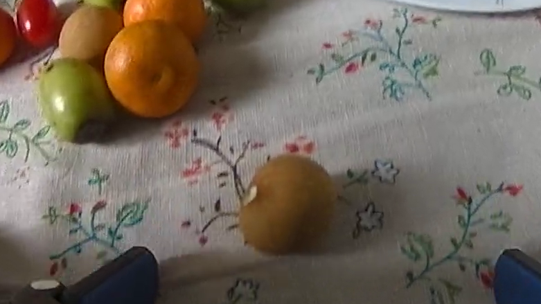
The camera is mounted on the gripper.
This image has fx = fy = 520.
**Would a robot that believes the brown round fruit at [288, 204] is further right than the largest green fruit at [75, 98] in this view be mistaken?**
No.

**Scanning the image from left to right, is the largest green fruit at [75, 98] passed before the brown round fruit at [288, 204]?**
Yes.

